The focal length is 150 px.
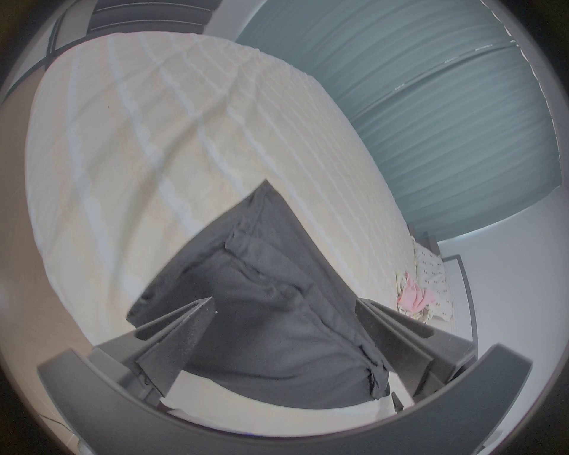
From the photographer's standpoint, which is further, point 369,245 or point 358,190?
point 358,190

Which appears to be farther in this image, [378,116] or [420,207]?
[420,207]

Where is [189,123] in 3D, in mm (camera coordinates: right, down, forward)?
(-119, -132, 152)

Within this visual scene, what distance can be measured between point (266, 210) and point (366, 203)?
453 millimetres

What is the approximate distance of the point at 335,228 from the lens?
0.30 m

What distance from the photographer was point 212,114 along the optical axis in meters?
0.18

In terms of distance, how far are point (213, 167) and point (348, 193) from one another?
14.19 inches

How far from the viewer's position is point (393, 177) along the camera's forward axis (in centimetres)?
131.3

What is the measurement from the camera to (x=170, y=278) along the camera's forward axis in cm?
10.2

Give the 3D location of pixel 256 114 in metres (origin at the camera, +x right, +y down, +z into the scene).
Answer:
(-0.052, -0.212, 0.246)

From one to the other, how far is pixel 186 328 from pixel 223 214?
0.12m

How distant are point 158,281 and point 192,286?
0.091 ft

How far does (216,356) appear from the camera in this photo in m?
0.10

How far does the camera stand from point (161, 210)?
0.11 meters

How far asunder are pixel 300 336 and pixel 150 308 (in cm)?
16.3

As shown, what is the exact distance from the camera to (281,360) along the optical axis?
14.1 cm

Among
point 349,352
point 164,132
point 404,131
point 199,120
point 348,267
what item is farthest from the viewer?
point 404,131

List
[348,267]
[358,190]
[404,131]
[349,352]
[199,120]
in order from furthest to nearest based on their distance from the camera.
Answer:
[404,131], [358,190], [348,267], [349,352], [199,120]

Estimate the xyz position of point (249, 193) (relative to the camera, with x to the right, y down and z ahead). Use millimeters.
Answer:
(-44, -43, 187)

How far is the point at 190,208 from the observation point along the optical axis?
0.14 m

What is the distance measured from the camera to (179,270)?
11.0cm

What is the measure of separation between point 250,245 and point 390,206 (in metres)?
1.00

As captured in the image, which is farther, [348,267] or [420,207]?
[420,207]
